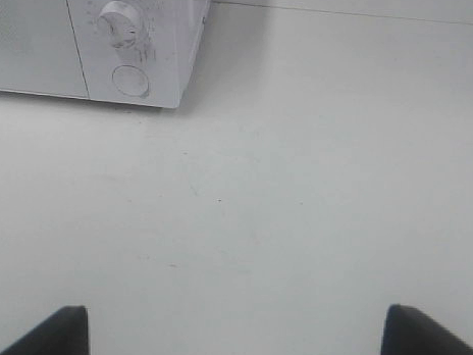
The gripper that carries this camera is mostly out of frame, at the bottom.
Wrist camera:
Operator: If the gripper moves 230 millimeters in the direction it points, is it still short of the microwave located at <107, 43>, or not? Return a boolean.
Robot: true
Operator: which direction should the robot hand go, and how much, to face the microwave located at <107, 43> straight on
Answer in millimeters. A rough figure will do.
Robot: I'd say 110 millimeters left and 48 millimeters up.
